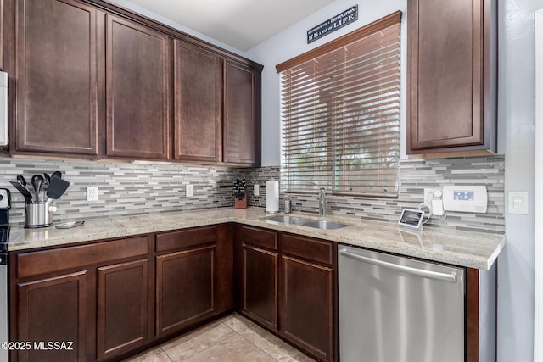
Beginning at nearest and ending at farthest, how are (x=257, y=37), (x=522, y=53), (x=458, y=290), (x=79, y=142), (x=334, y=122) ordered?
(x=458, y=290), (x=522, y=53), (x=79, y=142), (x=334, y=122), (x=257, y=37)

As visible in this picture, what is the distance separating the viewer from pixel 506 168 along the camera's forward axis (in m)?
1.52

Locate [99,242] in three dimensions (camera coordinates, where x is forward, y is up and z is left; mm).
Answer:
(1687, -383, 1063)

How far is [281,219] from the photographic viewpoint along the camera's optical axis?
98.6 inches

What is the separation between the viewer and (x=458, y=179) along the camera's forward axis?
1.70m

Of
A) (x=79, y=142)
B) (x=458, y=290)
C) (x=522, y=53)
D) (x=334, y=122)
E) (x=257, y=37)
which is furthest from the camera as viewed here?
(x=257, y=37)

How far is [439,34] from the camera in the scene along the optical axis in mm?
1521

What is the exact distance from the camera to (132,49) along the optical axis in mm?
2076

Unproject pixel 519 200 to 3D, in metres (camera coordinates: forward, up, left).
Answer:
(1.48, -0.11, -1.35)

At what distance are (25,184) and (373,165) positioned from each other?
246 centimetres

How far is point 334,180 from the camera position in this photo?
7.88 ft

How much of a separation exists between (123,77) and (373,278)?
218 cm

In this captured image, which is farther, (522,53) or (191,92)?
(191,92)

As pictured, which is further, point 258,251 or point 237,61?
point 237,61

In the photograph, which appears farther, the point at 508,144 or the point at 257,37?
the point at 257,37

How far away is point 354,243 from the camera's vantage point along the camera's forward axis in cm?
154

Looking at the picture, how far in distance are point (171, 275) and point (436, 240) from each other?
1756 mm

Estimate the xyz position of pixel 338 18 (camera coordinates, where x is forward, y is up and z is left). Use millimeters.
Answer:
(2340, 1399, -579)

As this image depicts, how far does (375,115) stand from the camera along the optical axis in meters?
2.11

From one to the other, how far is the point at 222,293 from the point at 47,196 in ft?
4.89

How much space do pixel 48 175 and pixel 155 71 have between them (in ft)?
3.60

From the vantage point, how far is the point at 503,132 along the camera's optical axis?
153cm

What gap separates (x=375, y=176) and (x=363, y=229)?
53 centimetres
